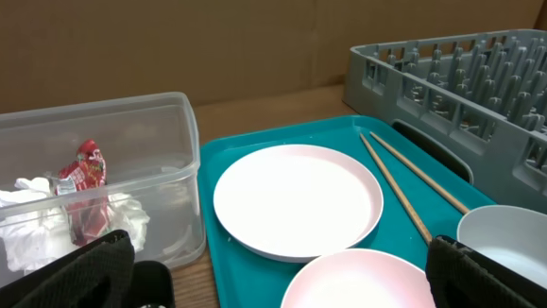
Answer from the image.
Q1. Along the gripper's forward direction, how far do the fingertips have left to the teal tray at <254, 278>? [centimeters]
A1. Looks like 12.2cm.

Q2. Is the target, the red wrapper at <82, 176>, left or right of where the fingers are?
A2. Confirmed: left.

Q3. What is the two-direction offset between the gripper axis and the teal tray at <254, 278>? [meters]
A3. It's 0.024m left and 0.163m down in the gripper's frame.

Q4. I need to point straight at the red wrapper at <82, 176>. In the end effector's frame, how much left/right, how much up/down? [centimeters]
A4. It's 21.8cm left and 11.2cm down.

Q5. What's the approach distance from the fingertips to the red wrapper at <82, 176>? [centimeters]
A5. 21.0cm forward.

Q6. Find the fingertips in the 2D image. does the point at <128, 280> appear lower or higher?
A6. In the 2D image, the point at <128, 280> appears lower than the fingertips.

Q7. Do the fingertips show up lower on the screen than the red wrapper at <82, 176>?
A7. Yes.

